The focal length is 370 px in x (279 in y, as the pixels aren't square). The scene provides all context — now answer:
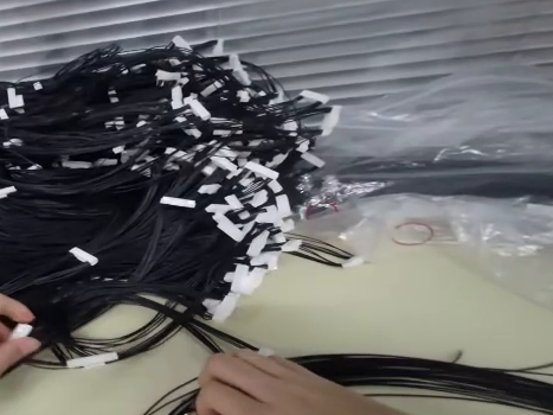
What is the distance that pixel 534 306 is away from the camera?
41.4 cm

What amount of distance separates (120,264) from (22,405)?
183 millimetres

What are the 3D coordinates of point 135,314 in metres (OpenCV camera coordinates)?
(-0.113, 0.123, 0.305)

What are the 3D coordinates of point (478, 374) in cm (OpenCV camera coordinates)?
(12.3, 14.8, 30.8)

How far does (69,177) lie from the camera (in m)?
0.350

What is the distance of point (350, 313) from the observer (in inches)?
14.07

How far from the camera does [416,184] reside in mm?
539

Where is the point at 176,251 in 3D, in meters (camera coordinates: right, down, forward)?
(-0.088, 0.052, 0.354)

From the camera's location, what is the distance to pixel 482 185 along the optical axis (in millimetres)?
565

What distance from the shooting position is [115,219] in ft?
1.110

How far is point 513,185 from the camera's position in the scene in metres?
0.575

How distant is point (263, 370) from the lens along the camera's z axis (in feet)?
0.723

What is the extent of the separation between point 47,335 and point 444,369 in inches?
11.31

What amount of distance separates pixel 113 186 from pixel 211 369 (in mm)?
234

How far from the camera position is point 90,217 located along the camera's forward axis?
0.328 metres
